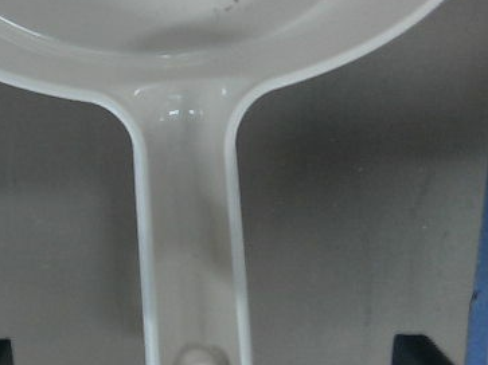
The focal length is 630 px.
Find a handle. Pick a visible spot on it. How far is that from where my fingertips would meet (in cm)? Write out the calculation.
Where the fingertips would meet: at (201, 346), depth ≈ 15.9 cm
Handle: at (182, 128), depth ≈ 18.8 cm
Ahead = object depth - fingertip depth = 18.8 - 15.9 = 2.9 cm
Right of the fingertips ≈ -0.4 cm
Down from the fingertips ≈ -5.9 cm
Total distance = √(ahead² + right² + down²) = √(2.9² + (-0.4)² + (-5.9)²) = 6.6 cm
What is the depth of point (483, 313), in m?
0.270
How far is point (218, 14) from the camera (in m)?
0.239
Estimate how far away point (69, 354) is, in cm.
27.2
